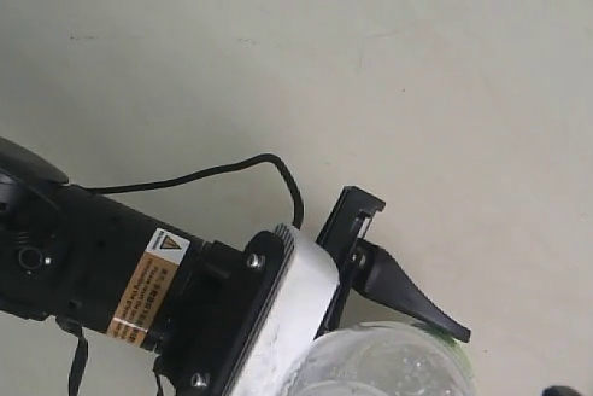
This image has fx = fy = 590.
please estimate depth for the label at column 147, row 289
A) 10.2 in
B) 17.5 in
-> A) 10.2 in
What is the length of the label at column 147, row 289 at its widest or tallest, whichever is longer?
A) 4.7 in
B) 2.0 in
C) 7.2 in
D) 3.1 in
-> B) 2.0 in
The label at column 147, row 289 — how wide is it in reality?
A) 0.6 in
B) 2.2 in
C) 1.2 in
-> A) 0.6 in
